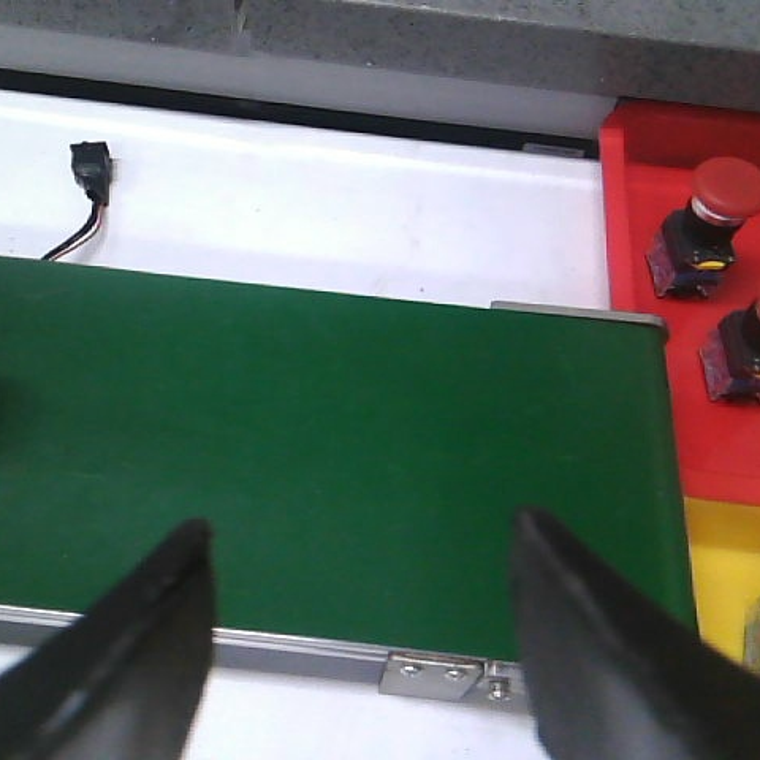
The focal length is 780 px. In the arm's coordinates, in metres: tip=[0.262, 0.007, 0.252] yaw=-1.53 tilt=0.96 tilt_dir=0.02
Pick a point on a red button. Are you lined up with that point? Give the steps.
Red button: at (730, 186)
Going straight down, the gripper lands at: (366, 752)
Error right in the image ≈ 0.179 m
Error up in the image ≈ 0.239 m
Image right, in the arm's axes = (cos(yaw), sin(yaw)) = (cos(-1.53), sin(-1.53)) = (0.041, -0.999)
Image up, in the arm's axes = (-sin(yaw), cos(yaw)) = (0.999, 0.041)
Move = error right · image right + error up · image up = 0.179 · (0.041, -0.999) + 0.239 · (0.999, 0.041) = (0.246, -0.169) m
New position = tip + move = (0.262, 0.007) + (0.246, -0.169) = (0.508, -0.162) m
Distance to move = √(0.246² + (-0.169)²) = 0.298 m
Lined up (within 0.02 m)? 0.298 ≥ 0.02, so no
